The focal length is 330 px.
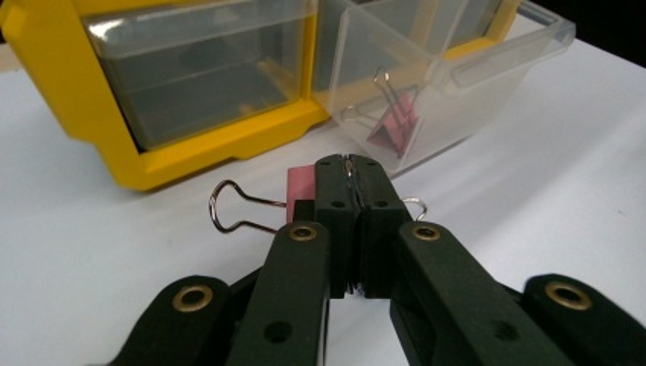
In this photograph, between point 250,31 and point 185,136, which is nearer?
point 250,31

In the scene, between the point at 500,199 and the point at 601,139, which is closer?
the point at 500,199

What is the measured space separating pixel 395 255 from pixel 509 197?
0.197 metres

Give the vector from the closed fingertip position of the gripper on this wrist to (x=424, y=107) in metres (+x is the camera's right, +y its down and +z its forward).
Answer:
(0.042, -0.046, 0.054)

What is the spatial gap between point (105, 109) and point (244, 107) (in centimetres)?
8.3

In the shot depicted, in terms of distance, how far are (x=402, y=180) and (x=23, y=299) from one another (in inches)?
8.82

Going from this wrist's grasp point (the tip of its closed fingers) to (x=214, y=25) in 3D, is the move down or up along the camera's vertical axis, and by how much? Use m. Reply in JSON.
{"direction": "up", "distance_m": 0.084}

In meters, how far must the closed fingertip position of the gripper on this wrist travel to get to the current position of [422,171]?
0.149

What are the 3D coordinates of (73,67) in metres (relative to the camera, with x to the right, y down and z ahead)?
(-0.102, -0.047, 0.134)

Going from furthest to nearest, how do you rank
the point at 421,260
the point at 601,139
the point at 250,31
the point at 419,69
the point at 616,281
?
the point at 601,139 → the point at 616,281 → the point at 250,31 → the point at 419,69 → the point at 421,260

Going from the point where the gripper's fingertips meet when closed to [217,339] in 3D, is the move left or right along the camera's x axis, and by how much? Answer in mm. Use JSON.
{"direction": "left", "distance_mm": 28}

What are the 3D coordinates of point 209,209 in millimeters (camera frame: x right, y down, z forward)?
(-70, 16, 203)

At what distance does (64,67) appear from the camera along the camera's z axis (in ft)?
0.435

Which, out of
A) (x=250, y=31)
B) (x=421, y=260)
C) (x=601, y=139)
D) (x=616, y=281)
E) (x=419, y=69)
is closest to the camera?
(x=421, y=260)

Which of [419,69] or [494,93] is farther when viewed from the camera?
[494,93]

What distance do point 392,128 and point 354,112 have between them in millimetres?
33

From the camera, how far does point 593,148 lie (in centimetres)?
29.1

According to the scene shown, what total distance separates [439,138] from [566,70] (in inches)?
11.30

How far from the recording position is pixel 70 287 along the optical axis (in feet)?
0.539

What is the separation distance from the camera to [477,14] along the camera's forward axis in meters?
0.236

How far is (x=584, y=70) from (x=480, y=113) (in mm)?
264

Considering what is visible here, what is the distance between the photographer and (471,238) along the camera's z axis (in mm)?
212

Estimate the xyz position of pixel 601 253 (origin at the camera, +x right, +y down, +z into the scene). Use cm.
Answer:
(18.3, 4.6, 21.6)

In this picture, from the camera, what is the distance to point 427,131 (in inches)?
7.53

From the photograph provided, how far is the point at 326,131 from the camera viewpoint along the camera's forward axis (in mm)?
265

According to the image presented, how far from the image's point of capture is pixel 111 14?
0.135 m

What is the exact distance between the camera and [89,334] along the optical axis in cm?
15.2
